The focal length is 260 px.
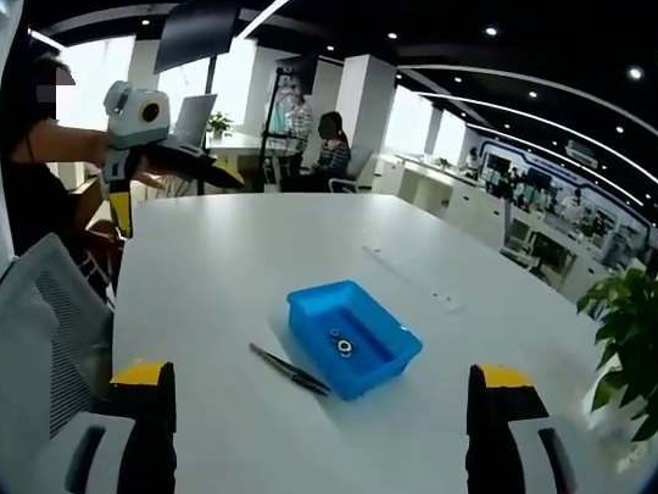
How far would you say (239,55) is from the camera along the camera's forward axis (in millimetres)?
3249

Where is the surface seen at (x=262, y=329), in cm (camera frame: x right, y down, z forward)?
(-9.6, 12.0, 35.0)

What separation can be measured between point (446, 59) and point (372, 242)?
3.915 m

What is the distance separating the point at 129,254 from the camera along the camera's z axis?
422 millimetres

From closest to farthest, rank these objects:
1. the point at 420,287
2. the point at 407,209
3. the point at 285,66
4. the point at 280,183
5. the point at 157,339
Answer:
the point at 157,339, the point at 420,287, the point at 407,209, the point at 285,66, the point at 280,183

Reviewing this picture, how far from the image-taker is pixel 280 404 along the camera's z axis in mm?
249

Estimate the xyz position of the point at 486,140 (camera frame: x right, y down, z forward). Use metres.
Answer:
(4.102, -2.768, 5.376)

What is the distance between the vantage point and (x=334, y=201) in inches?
39.30

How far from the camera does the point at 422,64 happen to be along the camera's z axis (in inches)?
131.36

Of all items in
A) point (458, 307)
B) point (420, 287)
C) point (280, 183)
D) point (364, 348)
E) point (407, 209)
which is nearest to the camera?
point (364, 348)

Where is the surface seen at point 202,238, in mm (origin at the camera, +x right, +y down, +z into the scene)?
(-291, -21, 546)

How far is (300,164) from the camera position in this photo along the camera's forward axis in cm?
257.2

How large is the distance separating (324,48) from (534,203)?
4.884 m

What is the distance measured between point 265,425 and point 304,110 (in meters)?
2.632

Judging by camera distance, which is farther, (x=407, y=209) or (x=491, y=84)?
(x=491, y=84)

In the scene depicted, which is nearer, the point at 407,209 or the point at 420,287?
the point at 420,287

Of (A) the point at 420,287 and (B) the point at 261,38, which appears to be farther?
(B) the point at 261,38

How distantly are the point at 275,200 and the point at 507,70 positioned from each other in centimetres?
371.8

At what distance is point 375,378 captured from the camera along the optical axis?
0.844 feet

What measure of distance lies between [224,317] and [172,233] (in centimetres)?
31.8

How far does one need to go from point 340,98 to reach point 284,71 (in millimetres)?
2834

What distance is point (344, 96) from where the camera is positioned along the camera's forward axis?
13.440ft

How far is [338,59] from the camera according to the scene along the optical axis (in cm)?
405.3
